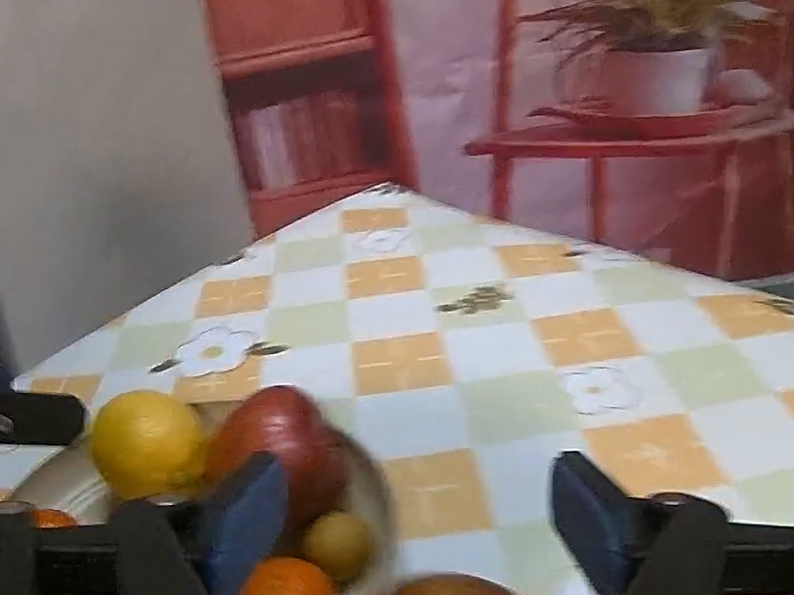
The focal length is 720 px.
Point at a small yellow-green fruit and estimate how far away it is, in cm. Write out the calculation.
Position in the image: (338, 541)
Edge pixels: (314, 520), (367, 570)
Apparent span = √((367 - 314)² + (570 - 520)²) = 73 px
Actual span ≈ 2.9 cm
Distance = focal length × actual span / apparent span = 720 × 2.9 / 73 = 28.6 cm
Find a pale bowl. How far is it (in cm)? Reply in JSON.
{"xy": [375, 492], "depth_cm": 29.0}
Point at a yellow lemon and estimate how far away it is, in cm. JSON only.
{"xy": [147, 434], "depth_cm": 29.5}
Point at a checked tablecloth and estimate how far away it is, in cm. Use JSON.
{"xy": [612, 347], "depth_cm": 40.3}
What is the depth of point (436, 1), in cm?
77.1
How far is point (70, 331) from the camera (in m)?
1.286
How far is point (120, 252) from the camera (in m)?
1.217
